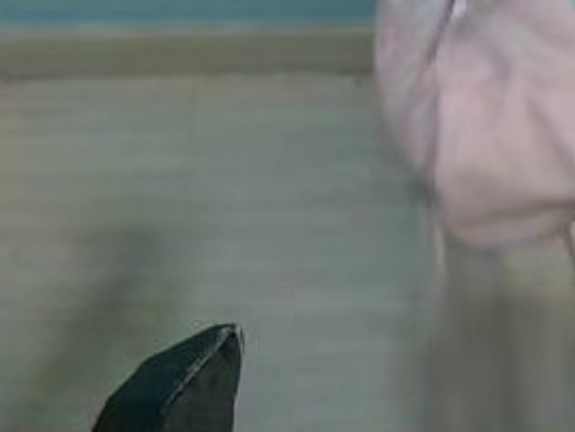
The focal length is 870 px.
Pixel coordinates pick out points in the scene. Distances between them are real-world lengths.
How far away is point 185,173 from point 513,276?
63.5cm

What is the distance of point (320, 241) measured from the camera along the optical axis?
0.893 m

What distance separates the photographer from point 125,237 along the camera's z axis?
920mm

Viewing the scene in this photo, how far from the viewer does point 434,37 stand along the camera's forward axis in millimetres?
405

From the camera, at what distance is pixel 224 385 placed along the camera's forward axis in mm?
107

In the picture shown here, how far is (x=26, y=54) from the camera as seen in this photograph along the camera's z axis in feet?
3.293

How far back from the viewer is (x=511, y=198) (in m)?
0.352

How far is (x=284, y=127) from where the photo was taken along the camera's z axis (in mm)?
975

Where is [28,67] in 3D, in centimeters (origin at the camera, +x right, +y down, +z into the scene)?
(-28.1, -16.3, 102.3)

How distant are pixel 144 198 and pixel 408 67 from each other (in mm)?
566

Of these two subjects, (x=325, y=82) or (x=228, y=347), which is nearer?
(x=228, y=347)

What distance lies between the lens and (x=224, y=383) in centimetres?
10.7

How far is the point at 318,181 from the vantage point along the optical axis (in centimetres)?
93.2

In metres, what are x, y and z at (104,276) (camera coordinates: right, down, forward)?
(-0.178, 0.060, 0.900)

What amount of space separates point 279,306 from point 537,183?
0.542 meters

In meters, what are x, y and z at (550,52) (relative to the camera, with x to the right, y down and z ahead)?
(0.098, -0.061, 0.315)

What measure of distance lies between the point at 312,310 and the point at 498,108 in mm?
550

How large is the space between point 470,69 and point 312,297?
55.4 cm

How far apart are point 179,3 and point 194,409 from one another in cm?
89.4
